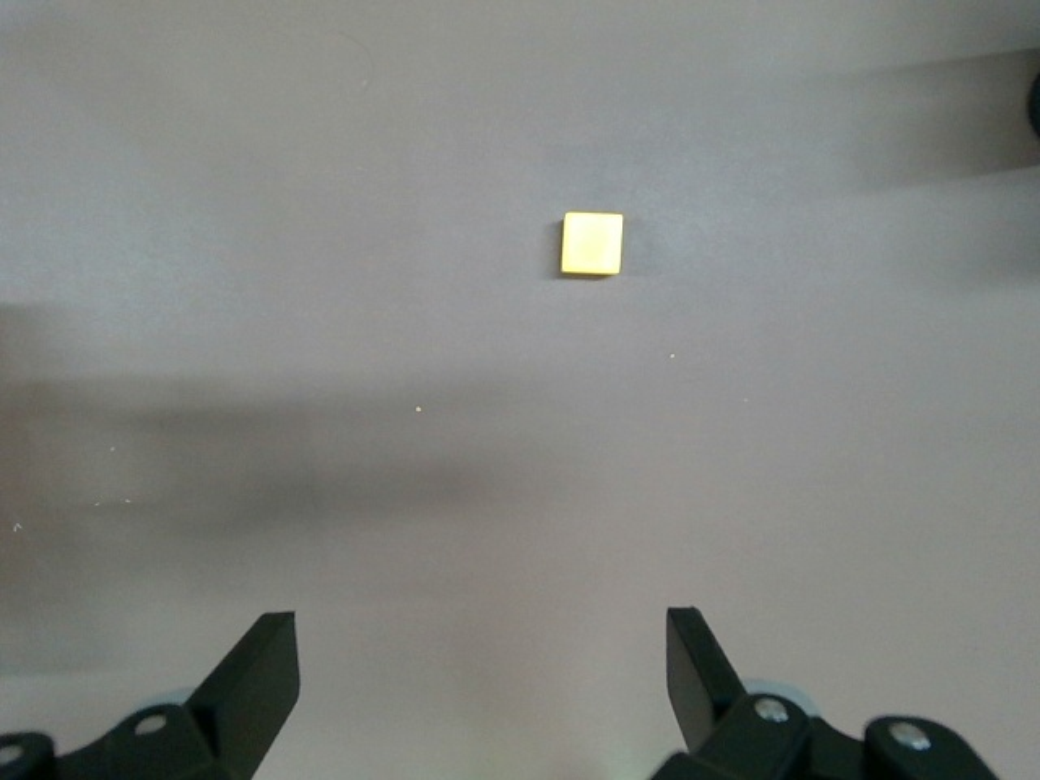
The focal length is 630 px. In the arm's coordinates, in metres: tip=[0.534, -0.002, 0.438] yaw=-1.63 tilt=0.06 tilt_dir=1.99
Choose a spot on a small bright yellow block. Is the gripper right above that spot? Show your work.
Small bright yellow block: pixel (590, 234)
Where the gripper would land: (534, 388)
Offset right in the image ≈ 0.050 m
Offset up in the image ≈ 0.137 m
Image right, in the arm's axes = (cos(yaw), sin(yaw)) = (cos(-1.63), sin(-1.63)) = (-0.059, -0.998)
Image up, in the arm's axes = (-sin(yaw), cos(yaw)) = (0.998, -0.059)
Move = offset right × image right + offset up × image up = 0.050 × (-0.059, -0.998) + 0.137 × (0.998, -0.059) = (0.134, -0.058) m
Target = tip + move = (0.534, -0.002) + (0.134, -0.058) = (0.668, -0.060) m
Length of the move = √(0.134² + (-0.058)²) = 0.146 m
Lined up (within 0.02 m)? 0.146 ≥ 0.02, so no
